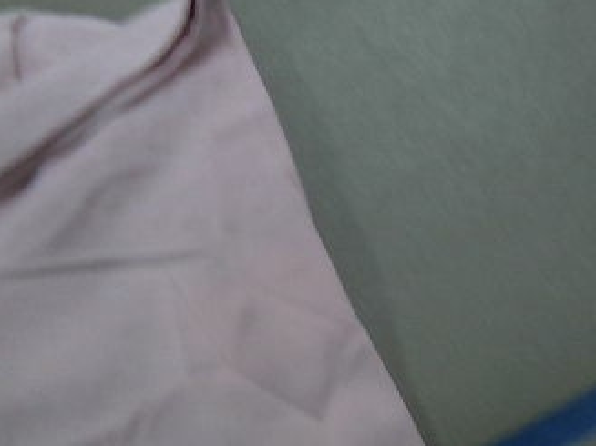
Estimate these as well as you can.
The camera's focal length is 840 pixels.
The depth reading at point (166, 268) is 23.6 centimeters.
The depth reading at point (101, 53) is 26.6 centimeters.
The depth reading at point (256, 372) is 22.2 centimeters.
